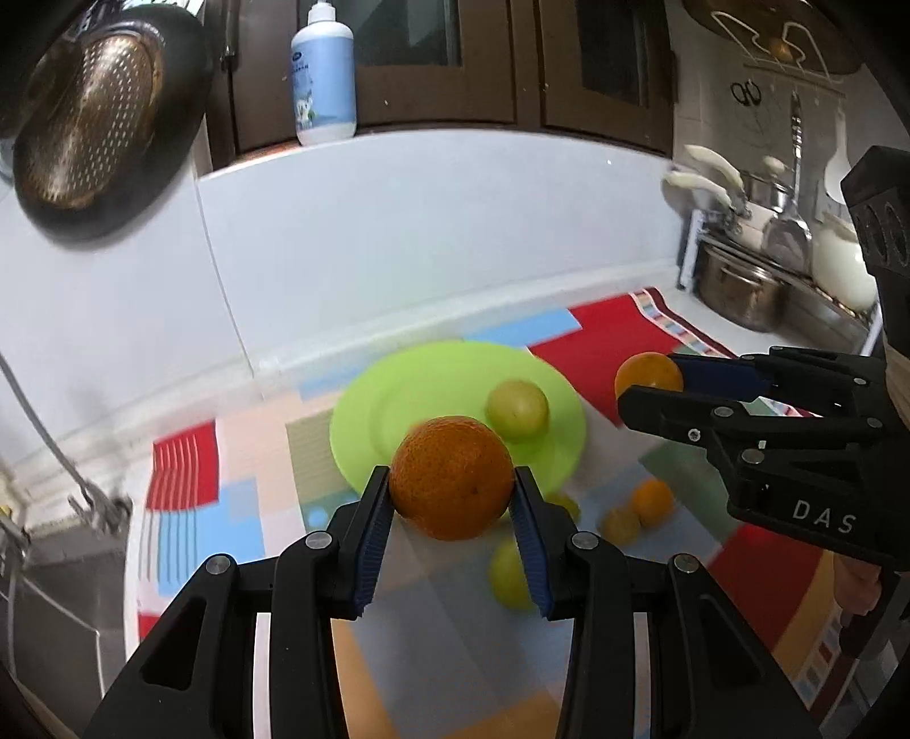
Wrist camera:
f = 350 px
If a ripple spread out evenly in all directions from the camera, which object would it pass second, the orange at (450, 478) or the green fruit at (516, 403)?
the green fruit
Does reaching the orange at (450, 478) with the camera take a longer move than reaching the green fruit at (516, 403)?
no
